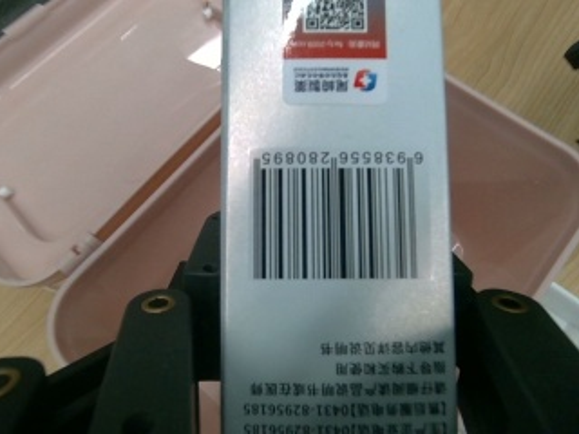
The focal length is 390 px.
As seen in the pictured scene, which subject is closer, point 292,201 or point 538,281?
point 292,201

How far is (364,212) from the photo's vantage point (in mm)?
72

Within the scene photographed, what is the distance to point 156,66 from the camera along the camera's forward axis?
250 millimetres

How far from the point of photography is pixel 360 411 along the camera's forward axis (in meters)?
0.07

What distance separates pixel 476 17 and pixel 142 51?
30.6 centimetres

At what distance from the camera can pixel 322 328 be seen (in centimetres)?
6.9

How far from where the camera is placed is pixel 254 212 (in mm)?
71

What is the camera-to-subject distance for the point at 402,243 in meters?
0.07

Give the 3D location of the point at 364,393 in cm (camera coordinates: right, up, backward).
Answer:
(1.3, -3.1, -6.9)

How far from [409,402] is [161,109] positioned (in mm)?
220

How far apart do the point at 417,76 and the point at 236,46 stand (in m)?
0.03

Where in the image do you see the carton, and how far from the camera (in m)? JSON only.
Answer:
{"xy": [337, 208], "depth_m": 0.071}

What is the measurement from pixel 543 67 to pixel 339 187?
1.239 feet

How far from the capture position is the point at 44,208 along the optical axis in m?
0.21

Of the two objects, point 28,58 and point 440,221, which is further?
point 28,58

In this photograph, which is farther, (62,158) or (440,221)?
(62,158)

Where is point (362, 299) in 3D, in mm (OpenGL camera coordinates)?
(13, -15, -70)

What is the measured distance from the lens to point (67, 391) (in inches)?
2.57
